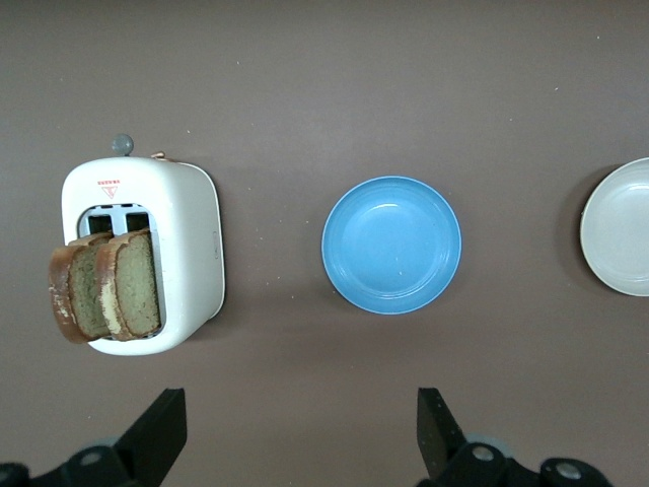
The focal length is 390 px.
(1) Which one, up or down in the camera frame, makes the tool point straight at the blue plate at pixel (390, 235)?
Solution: up
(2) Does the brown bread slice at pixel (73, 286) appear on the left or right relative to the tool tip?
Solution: left
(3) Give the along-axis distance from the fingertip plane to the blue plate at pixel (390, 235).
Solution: about 41.6 centimetres
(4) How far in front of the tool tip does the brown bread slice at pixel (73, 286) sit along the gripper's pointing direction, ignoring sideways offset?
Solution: about 20.6 centimetres
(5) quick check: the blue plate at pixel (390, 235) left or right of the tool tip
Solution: right
